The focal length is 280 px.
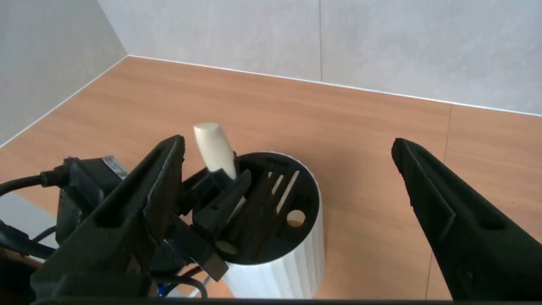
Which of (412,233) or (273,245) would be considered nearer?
(273,245)

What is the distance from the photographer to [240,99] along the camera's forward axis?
801 millimetres

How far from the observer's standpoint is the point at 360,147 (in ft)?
2.031

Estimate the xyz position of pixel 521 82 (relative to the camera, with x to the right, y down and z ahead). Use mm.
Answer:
(490, -137, 531)

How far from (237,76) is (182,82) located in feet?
0.640

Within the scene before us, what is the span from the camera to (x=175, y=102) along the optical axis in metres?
0.865

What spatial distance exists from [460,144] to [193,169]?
57.8 centimetres

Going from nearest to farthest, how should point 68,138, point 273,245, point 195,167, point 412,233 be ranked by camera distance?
point 273,245
point 412,233
point 195,167
point 68,138

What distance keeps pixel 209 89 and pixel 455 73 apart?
0.642 meters

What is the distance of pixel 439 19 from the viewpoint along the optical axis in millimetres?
518

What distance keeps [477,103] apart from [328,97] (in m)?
0.328

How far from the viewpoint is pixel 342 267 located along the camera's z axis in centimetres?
44.7

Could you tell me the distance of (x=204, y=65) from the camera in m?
0.913

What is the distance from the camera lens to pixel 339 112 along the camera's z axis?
69.2cm

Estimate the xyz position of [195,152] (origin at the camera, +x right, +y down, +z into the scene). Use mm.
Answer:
(-182, -1, 674)

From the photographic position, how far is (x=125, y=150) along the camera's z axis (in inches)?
29.86

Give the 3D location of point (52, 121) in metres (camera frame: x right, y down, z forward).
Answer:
(-0.726, -0.105, 0.914)

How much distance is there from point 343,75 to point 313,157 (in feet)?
0.769

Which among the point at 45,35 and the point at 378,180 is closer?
the point at 378,180

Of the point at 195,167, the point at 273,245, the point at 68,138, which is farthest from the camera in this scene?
the point at 68,138

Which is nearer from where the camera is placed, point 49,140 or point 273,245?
point 273,245

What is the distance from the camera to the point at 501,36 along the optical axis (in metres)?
0.495

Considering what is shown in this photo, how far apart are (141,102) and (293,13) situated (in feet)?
1.863
